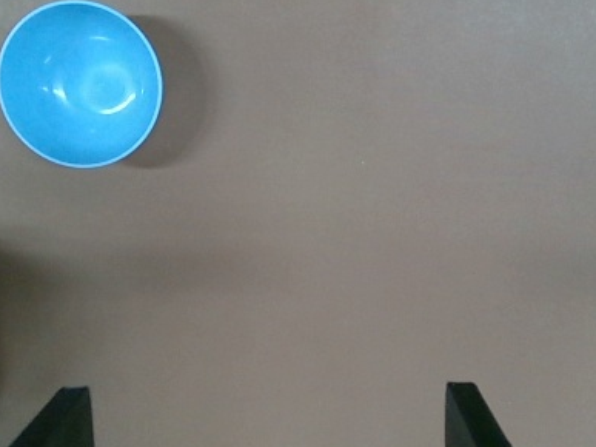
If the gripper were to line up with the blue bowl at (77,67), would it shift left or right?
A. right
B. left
B
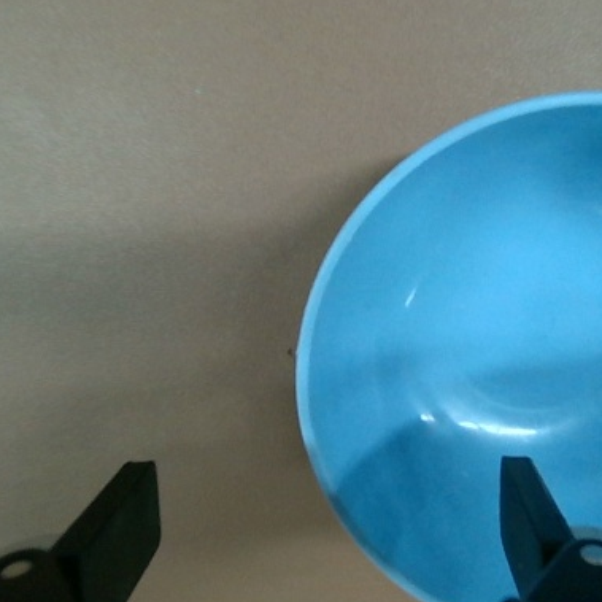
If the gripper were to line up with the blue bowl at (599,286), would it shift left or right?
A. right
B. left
A
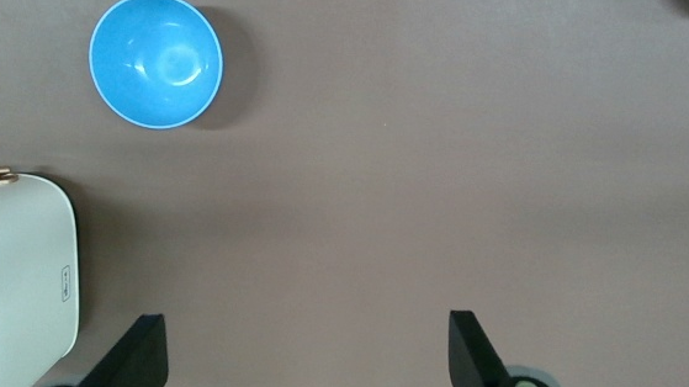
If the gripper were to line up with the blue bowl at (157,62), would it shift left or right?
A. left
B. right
A
